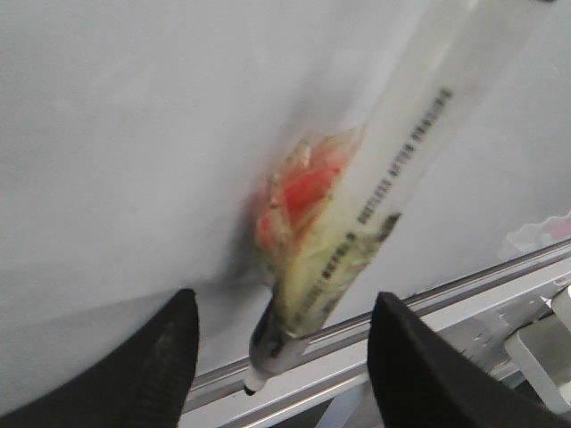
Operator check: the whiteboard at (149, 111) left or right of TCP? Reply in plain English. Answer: I'd say left.
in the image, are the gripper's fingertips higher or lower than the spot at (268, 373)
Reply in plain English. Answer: In the image, the gripper's fingertips appear higher than the spot at (268, 373).
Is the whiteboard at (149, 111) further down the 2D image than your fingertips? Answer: No.
